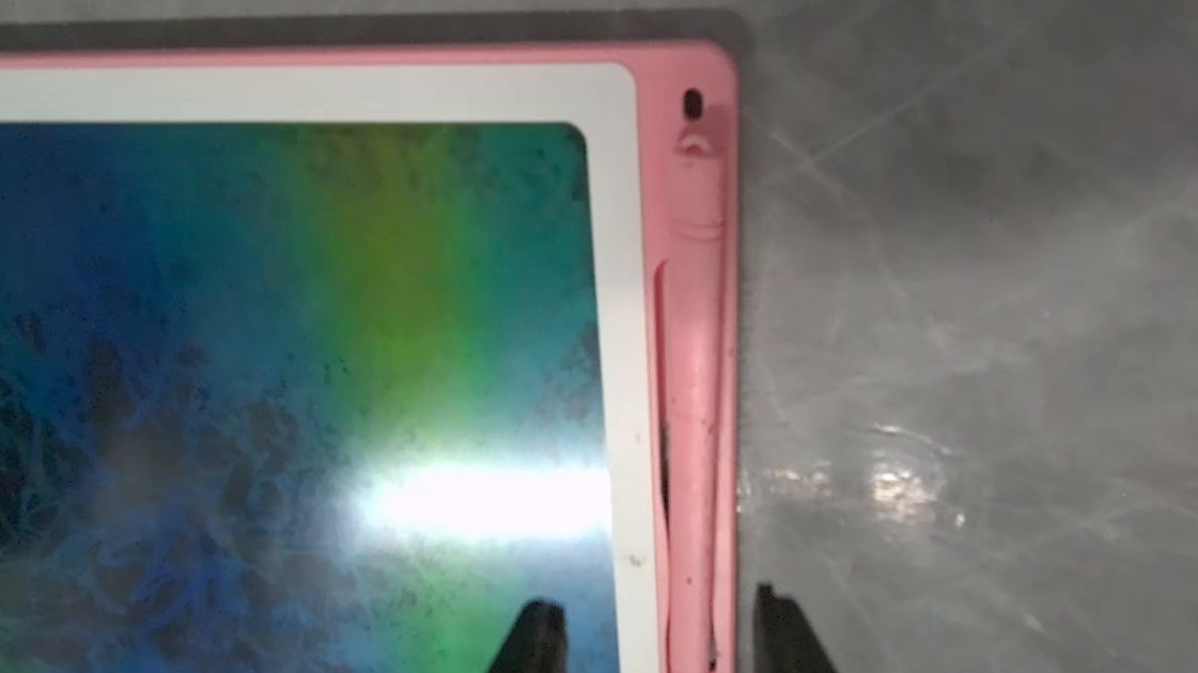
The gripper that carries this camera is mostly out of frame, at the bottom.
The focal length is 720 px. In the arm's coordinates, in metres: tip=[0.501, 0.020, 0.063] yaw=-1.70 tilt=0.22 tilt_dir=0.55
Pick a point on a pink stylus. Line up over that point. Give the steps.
Pink stylus: pixel (694, 278)
Going straight down, the gripper lands at: (651, 455)
Error right in the image ~ 0.007 m
Error up in the image ~ 0.034 m
Image right, in the arm's axes = (cos(yaw), sin(yaw)) = (cos(-1.70), sin(-1.70)) = (-0.129, -0.992)
Image up, in the arm's axes = (-sin(yaw), cos(yaw)) = (0.992, -0.129)
Move = error right * image right + error up * image up = 0.007 * (-0.129, -0.992) + 0.034 * (0.992, -0.129) = (0.033, -0.011) m
Target = tip + move = (0.501, 0.020) + (0.033, -0.011) = (0.534, 0.009) m
Distance to move = sqrt(0.033**2 + (-0.011)**2) = 0.035 m
Lined up before the move (within 0.02 m)? 0.035 >= 0.02, so no
